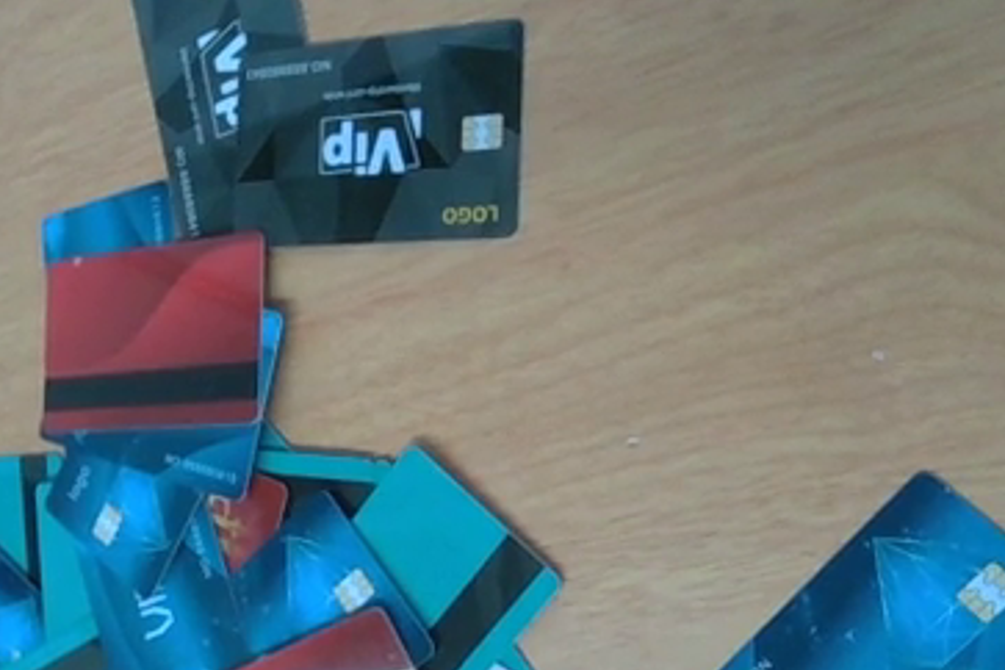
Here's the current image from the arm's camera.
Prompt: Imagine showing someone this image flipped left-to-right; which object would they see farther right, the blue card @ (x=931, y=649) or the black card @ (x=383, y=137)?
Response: The black card

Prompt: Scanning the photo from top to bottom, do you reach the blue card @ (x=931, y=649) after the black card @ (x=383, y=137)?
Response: Yes

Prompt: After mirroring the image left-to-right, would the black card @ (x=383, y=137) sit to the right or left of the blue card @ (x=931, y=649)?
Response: Right

